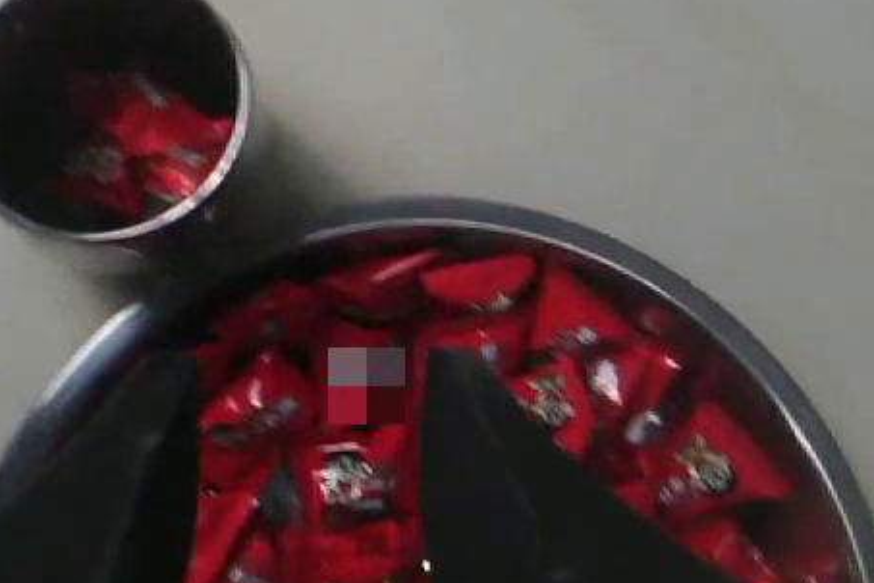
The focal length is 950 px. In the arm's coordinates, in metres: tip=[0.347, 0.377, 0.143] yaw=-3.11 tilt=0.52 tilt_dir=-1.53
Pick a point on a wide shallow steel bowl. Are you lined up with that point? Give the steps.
Wide shallow steel bowl: at (828, 512)
Spot straight below the gripper: (307, 364)
Error right in the image ≈ 0.132 m
Error up in the image ≈ -0.033 m
Image right, in the arm's axes = (cos(yaw), sin(yaw)) = (cos(-3.11), sin(-3.11)) = (-1.000, -0.032)
Image up, in the arm's axes = (-sin(yaw), cos(yaw)) = (0.032, -1.000)
Move = error right * image right + error up * image up = 0.132 * (-1.000, -0.032) + (-0.033) * (0.032, -1.000) = (-0.133, 0.029) m
New position = tip + move = (0.347, 0.377) + (-0.133, 0.029) = (0.214, 0.406) m
Length of the move = sqrt((-0.133)^2 + 0.029^2) = 0.136 m
Lined up (within 0.02 m)? 0.136 >= 0.02, so no
